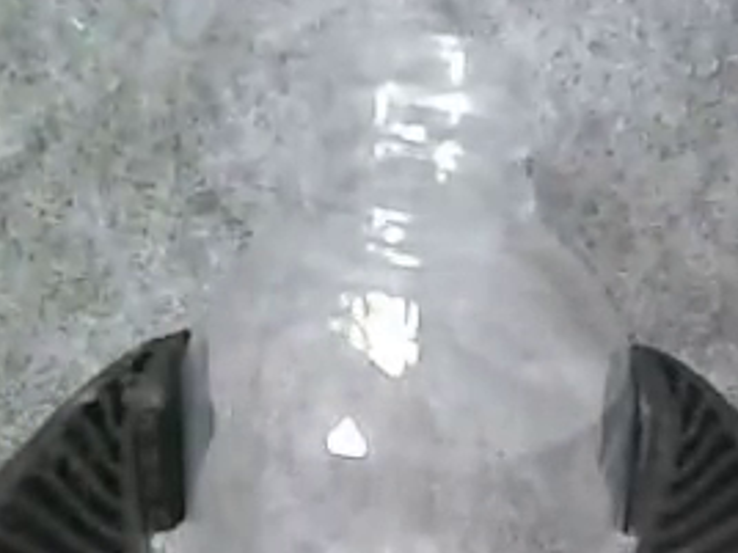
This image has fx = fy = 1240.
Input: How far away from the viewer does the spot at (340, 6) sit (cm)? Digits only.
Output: 19.1
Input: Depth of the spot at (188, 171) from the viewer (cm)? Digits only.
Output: 19.7
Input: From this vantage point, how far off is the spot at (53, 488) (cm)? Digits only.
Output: 10.8
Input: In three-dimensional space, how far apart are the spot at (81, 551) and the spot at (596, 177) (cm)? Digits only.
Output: 11.8
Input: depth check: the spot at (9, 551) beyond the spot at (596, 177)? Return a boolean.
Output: False
